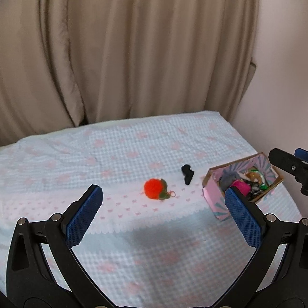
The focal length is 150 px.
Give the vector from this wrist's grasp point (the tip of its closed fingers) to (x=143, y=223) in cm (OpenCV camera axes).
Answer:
(-4.4, 18.9, 28.2)

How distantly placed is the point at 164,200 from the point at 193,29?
0.783 meters

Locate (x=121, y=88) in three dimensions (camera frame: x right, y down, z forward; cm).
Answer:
(-16.1, -31.5, 64.8)

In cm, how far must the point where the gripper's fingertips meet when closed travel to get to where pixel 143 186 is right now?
39.3

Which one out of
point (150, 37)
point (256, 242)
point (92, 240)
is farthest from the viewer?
point (150, 37)

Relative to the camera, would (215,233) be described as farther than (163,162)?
No

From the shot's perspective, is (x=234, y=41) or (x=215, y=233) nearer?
(x=215, y=233)

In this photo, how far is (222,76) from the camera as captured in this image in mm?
775

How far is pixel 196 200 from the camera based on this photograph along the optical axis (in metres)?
0.474

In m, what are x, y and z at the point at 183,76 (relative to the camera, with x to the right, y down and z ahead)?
(0.157, -0.416, 0.685)

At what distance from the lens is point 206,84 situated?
773mm

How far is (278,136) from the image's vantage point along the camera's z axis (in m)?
0.636

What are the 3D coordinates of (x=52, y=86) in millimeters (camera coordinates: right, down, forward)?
(-459, -288, 479)

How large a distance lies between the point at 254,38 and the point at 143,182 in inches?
41.24

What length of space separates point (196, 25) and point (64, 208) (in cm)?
98.8

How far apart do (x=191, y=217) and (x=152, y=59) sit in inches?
27.21

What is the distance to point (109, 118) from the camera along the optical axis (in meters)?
0.735

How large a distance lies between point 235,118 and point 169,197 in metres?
0.864

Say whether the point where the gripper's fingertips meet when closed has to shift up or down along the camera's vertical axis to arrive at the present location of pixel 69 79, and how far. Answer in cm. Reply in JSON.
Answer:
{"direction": "up", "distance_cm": 34.1}

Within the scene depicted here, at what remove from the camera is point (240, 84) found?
2.572 ft

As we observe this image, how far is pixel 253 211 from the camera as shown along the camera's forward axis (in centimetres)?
6.8

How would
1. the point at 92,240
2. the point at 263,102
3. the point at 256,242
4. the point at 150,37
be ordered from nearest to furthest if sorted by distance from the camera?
the point at 256,242
the point at 92,240
the point at 150,37
the point at 263,102

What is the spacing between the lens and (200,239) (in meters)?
0.376

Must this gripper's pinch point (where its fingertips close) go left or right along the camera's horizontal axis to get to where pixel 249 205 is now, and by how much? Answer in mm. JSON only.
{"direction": "right", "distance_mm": 51}

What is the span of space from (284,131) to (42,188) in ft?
4.107

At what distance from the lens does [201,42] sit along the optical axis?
0.587 meters

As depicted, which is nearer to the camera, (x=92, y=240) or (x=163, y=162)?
(x=92, y=240)
